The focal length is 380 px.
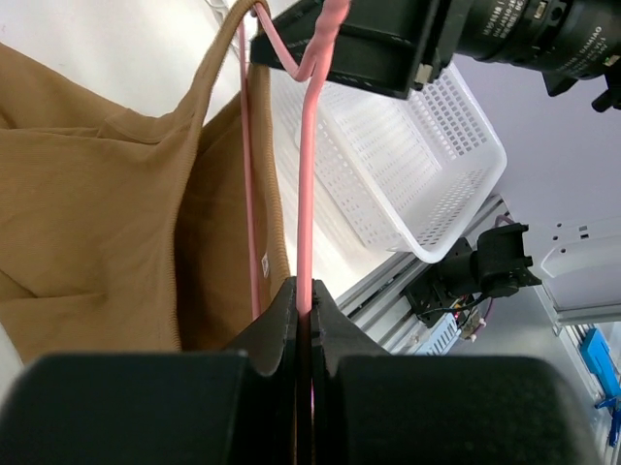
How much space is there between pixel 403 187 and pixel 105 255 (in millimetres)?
446

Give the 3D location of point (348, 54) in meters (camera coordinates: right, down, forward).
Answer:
(0.018, -0.090, 0.186)

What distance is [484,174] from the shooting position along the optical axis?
0.614 meters

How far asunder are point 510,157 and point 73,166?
762 millimetres

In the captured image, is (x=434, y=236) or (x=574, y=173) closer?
(x=434, y=236)

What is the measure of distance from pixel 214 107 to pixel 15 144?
0.209 meters

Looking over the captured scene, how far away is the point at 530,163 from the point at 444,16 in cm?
67.7

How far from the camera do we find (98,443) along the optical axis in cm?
3.0

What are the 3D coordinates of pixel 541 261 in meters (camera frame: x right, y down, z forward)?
(0.283, 0.031, 0.462)

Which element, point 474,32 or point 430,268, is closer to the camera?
point 474,32

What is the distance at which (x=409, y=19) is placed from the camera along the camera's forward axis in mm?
177

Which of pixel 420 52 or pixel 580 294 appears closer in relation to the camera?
pixel 420 52

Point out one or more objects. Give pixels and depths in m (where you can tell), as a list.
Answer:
- basket (408, 165): 0.638 m
- thin pink hanger (307, 165)

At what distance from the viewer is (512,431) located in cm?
3.0

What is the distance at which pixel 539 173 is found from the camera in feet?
2.433

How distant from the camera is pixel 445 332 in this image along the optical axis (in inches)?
22.32

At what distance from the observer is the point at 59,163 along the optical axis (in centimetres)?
31.3

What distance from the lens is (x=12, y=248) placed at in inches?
11.78
